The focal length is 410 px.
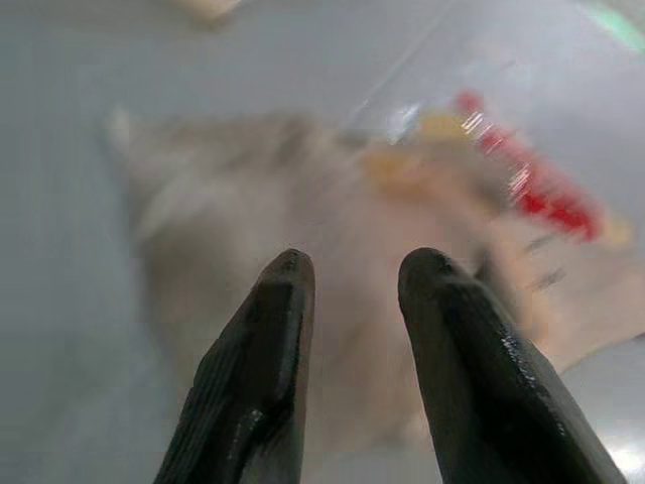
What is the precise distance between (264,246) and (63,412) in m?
0.08

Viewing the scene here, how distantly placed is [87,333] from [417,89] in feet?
0.84

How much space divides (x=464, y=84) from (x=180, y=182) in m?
0.25

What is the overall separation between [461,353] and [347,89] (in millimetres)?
222

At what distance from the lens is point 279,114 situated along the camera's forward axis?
0.702 ft

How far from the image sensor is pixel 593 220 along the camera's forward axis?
8.77 inches

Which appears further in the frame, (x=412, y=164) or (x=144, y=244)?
(x=412, y=164)

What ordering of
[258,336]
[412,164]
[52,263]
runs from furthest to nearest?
[412,164]
[52,263]
[258,336]

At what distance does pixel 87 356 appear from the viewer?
0.375 feet

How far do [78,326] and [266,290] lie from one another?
0.251 ft

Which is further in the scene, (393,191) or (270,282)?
(393,191)

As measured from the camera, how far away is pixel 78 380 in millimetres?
110

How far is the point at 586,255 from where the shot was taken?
20.1 cm

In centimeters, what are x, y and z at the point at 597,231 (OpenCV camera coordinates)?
(14.7, -0.3, 21.7)

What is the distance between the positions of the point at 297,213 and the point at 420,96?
0.534ft

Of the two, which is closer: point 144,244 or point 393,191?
point 144,244

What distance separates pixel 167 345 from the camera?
4.86 inches

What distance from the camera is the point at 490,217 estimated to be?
197 mm

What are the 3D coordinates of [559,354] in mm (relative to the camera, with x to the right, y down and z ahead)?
(104, 51, 177)

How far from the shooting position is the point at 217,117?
0.20 m

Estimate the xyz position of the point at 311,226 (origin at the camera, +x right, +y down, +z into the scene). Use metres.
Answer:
(-0.004, -0.005, 0.172)

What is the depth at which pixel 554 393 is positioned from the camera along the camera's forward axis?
6.0 cm

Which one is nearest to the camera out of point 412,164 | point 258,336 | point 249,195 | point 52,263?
point 258,336
